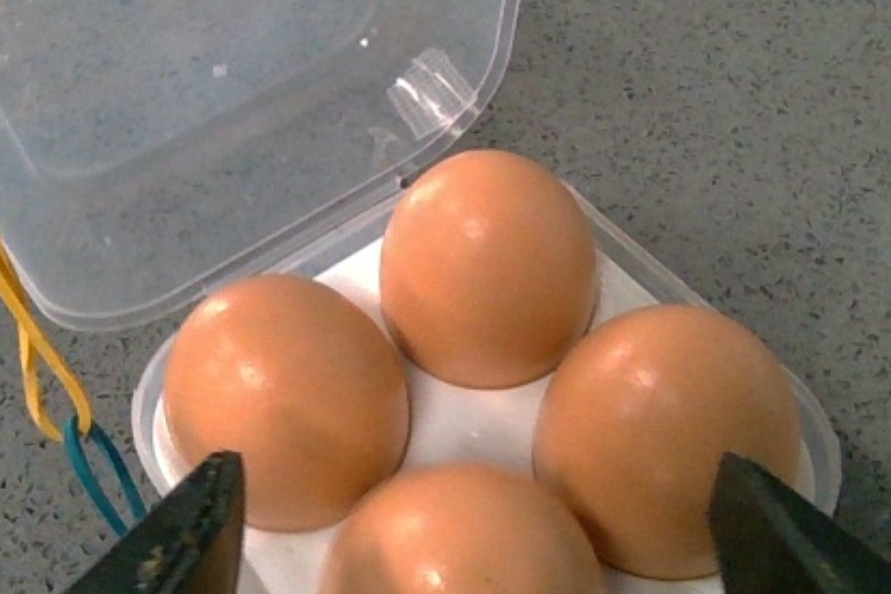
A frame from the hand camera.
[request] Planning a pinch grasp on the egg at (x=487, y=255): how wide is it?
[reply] Something like 4.0 cm.
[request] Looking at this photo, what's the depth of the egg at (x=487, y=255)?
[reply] Looks like 14.9 cm.
